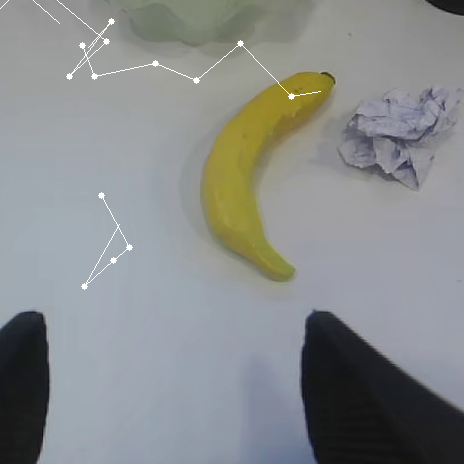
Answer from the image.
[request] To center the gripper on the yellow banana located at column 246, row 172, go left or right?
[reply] My answer: right.
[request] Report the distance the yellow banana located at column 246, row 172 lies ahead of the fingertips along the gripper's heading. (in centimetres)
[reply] 26.9 cm in the pointing direction.
